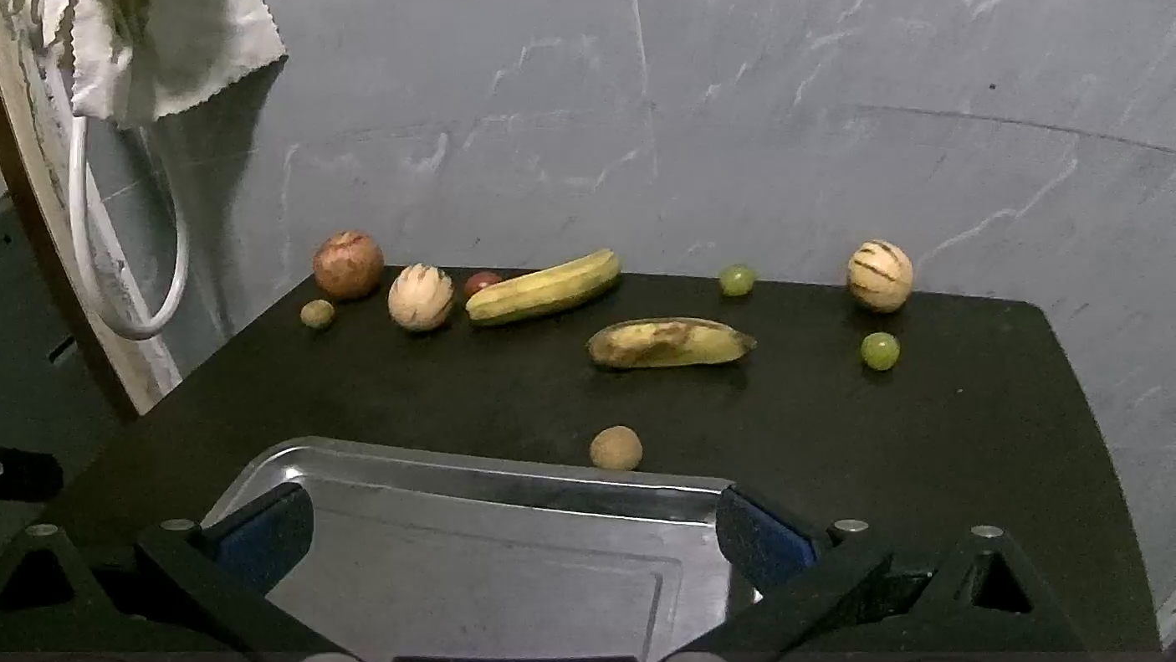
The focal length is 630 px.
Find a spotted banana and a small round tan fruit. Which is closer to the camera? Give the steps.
Spotted banana: at (669, 342), depth ≈ 39.3 cm
Small round tan fruit: at (616, 449), depth ≈ 32.2 cm
Compare the depths: 32.2 < 39.3
Answer: small round tan fruit
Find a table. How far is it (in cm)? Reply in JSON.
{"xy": [925, 474], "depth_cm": 28.4}
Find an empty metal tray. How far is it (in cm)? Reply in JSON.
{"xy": [508, 485], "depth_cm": 32.8}
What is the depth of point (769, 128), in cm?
42.2
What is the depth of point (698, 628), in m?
0.243
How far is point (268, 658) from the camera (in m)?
0.056
